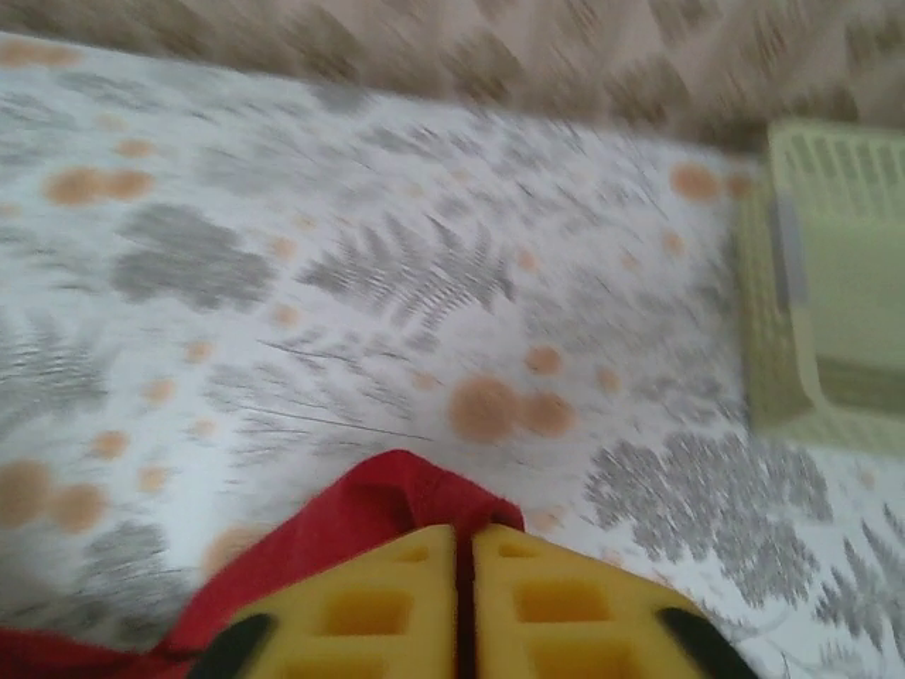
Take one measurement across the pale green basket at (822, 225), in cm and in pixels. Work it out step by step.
Actual size: about 21.4 cm
Edges: (821, 123), (821, 442)
Apparent size = 442 - 123 = 319 px
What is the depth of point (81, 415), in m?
0.353
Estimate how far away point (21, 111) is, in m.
0.463
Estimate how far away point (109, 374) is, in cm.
36.6
